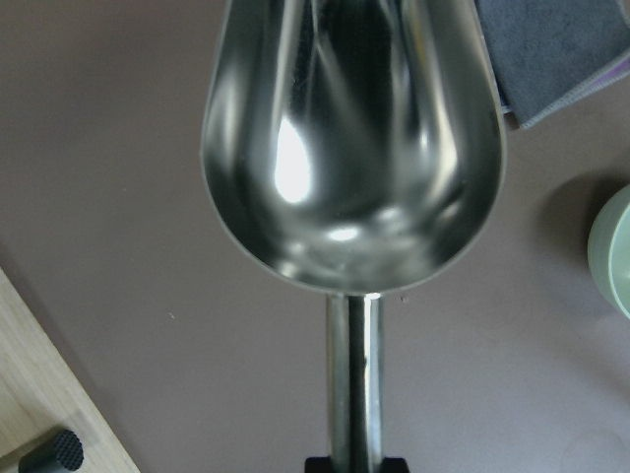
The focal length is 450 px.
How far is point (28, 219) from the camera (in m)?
0.344
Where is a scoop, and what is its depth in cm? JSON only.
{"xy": [352, 143], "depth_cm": 12.3}
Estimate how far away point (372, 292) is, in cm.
11.8
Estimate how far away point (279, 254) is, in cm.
12.8
